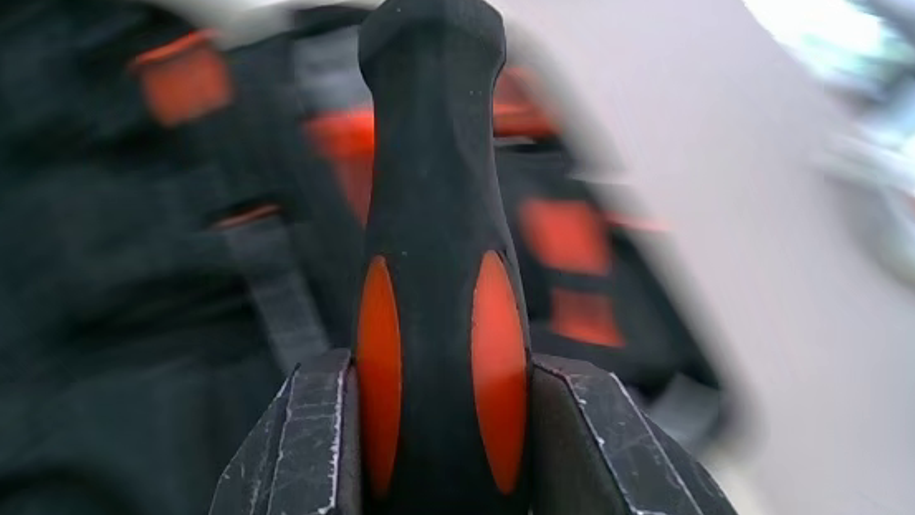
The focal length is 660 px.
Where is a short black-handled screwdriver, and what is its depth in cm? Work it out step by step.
Location: (434, 275)
Endpoints: (364, 271), (516, 269)
Size in pixels = sqrt((516 - 364)^2 + (271 - 269)^2) = 152 px
Real size ≈ 2.2 cm
Depth = focal length * real size / size in pixels = 660 * 2.2 / 152 = 9.6 cm
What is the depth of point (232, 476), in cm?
6.9
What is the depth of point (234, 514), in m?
0.06
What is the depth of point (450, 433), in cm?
8.6
